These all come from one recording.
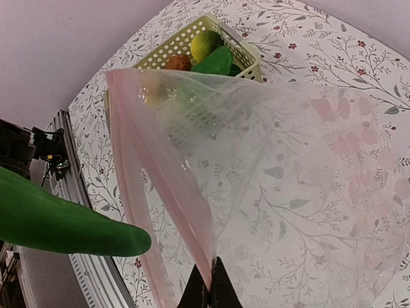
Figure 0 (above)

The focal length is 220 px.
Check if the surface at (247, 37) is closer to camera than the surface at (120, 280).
No

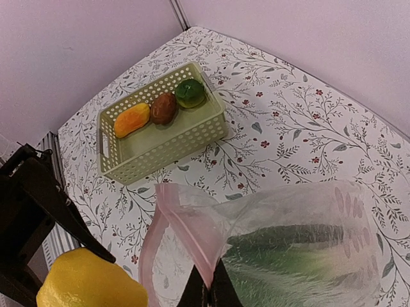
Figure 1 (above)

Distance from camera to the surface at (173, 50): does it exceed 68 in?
No

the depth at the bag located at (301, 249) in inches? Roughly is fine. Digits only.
12

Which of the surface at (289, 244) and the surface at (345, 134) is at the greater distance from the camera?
surface at (345, 134)

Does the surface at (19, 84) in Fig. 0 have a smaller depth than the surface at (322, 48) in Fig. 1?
No

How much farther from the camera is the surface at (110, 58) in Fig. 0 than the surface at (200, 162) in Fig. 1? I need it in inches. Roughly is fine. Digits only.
8

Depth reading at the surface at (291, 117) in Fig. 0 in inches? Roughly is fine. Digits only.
13

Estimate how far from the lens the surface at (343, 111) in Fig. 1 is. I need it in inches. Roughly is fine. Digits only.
16

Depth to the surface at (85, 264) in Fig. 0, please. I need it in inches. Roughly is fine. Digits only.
17

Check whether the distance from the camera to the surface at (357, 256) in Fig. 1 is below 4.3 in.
No

